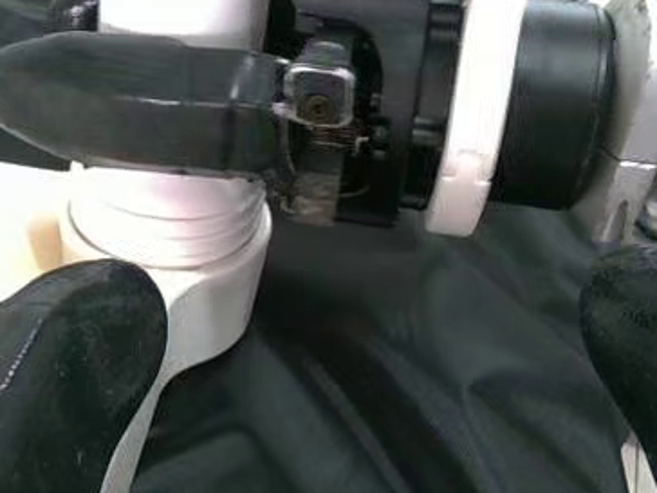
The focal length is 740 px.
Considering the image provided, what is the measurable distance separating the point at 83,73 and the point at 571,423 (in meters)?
0.15

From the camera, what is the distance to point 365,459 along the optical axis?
177 mm

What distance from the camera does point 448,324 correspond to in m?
0.22

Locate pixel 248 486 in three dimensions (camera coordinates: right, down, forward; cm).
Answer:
(-1.8, 5.4, 16.4)

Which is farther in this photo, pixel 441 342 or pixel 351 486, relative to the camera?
pixel 441 342

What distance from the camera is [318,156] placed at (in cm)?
13.2

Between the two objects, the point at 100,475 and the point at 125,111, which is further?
the point at 125,111

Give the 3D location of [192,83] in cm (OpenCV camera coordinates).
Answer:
(-2.3, -2.7, 12.0)

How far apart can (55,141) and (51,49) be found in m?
0.02

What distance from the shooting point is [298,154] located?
131 mm

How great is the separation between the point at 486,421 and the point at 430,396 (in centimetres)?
1.6

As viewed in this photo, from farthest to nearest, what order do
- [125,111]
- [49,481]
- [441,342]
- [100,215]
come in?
[441,342]
[100,215]
[125,111]
[49,481]

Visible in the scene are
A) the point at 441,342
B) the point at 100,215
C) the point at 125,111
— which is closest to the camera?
the point at 125,111

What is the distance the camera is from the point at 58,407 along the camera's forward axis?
6.9cm

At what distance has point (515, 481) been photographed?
182mm

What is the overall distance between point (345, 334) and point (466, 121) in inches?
3.72

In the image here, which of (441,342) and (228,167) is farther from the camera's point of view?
(441,342)

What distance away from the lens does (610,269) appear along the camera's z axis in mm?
95

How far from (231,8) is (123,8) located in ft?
0.07

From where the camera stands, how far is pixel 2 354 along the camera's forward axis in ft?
0.22

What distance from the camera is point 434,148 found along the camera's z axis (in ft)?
0.45

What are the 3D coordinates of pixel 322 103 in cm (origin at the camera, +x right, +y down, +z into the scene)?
(-0.1, -2.4, 12.2)

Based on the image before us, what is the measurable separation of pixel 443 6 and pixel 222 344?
0.340 feet
